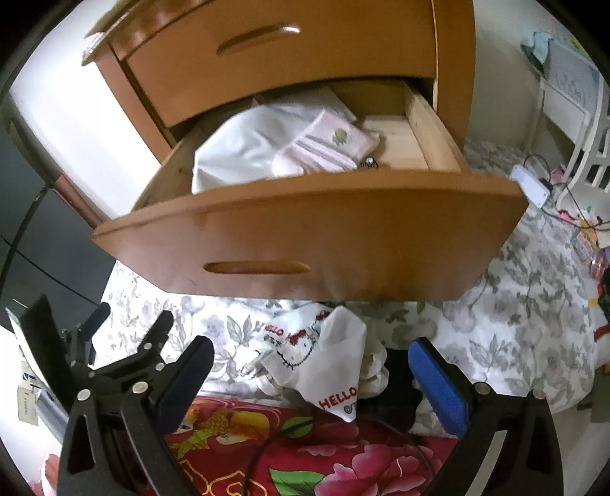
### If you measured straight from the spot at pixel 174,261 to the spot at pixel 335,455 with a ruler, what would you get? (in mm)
231 mm

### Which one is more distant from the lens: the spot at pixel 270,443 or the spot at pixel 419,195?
the spot at pixel 270,443

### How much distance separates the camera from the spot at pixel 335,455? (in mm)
155 mm

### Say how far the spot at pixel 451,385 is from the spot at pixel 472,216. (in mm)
89 mm

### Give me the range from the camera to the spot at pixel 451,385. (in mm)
67 mm

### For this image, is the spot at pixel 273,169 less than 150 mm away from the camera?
no

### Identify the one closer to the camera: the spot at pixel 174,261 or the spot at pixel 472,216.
the spot at pixel 472,216

